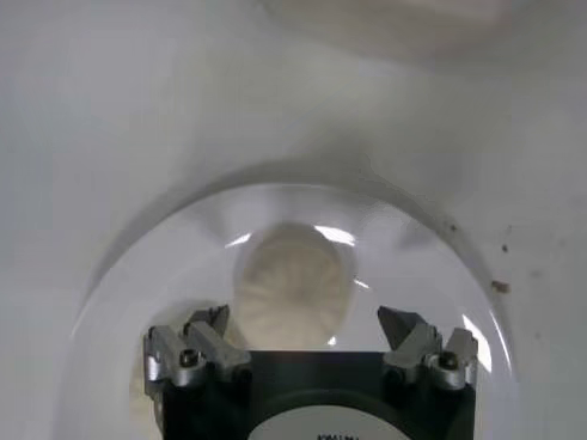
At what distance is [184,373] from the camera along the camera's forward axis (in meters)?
0.14

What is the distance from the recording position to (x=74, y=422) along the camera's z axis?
26.1 centimetres

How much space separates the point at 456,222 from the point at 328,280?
0.374 feet

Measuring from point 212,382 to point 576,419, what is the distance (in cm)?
30.3

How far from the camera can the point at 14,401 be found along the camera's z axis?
27.4 cm

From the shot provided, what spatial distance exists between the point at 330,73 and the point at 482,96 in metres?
0.12

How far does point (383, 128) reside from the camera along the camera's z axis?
307 millimetres

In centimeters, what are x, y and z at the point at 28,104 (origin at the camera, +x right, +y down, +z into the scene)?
(-19.9, -8.6, 29.2)

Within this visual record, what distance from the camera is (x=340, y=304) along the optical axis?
0.888ft

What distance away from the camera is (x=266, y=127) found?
30.1 centimetres

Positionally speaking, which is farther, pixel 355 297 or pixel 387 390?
pixel 355 297

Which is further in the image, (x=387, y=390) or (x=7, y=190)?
(x=7, y=190)

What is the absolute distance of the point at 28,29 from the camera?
0.972 ft

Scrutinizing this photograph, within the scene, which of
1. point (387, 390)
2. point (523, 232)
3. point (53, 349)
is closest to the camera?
point (387, 390)

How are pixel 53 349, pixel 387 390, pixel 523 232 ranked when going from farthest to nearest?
pixel 523 232
pixel 53 349
pixel 387 390

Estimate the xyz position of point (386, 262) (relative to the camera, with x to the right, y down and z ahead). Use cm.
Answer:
(6.8, 3.1, 29.0)

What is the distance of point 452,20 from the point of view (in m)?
0.32

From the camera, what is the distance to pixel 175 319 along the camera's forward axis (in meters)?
0.28

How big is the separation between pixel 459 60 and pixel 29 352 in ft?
1.28

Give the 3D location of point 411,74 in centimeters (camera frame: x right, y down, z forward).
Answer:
(9.2, -11.3, 31.1)

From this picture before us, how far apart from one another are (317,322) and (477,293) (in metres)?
0.12

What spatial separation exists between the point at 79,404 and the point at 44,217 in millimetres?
134

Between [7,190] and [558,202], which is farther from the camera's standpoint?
[558,202]
